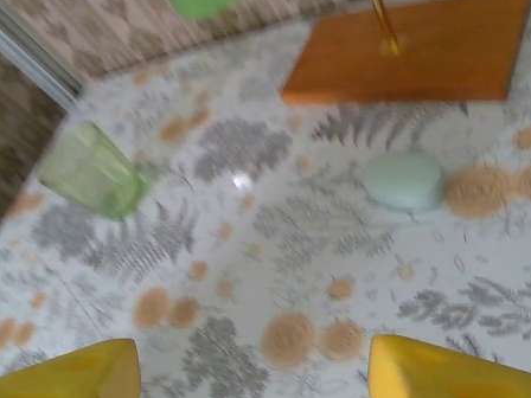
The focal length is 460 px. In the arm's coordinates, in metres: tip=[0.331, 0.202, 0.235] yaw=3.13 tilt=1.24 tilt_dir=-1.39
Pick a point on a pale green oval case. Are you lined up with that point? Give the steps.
Pale green oval case: at (404, 181)
Spot straight below the gripper: below the image
Error right in the image ~ 0.022 m
Error up in the image ~ 0.191 m
Image right, in the arm's axes = (cos(yaw), sin(yaw)) = (cos(3.13), sin(3.13)) = (-1.000, 0.012)
Image up, in the arm's axes = (-sin(yaw), cos(yaw)) = (-0.012, -1.000)
Move = error right * image right + error up * image up = 0.022 * (-1.000, 0.012) + 0.191 * (-0.012, -1.000) = (-0.024, -0.191) m
Goal = tip + move = (0.331, 0.202) + (-0.024, -0.191) = (0.307, 0.011) m
Length of the move = sqrt((-0.024)**2 + (-0.191)**2) = 0.193 m
Lined up (within 0.02 m)? 0.193 >= 0.02, so no
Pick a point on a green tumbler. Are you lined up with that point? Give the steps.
Green tumbler: at (91, 169)
Spot straight below the gripper: below the image
Error right in the image ~ -0.254 m
Error up in the image ~ 0.295 m
Image right, in the arm's axes = (cos(yaw), sin(yaw)) = (cos(3.13), sin(3.13)) = (-1.000, 0.012)
Image up, in the arm's axes = (-sin(yaw), cos(yaw)) = (-0.012, -1.000)
Move = error right * image right + error up * image up = -0.254 * (-1.000, 0.012) + 0.295 * (-0.012, -1.000) = (0.250, -0.298) m
Goal = tip + move = (0.331, 0.202) + (0.250, -0.298) = (0.581, -0.096) m
Length of the move = sqrt(0.250**2 + (-0.298)**2) = 0.389 m
Lined up (within 0.02 m)? 0.389 >= 0.02, so no
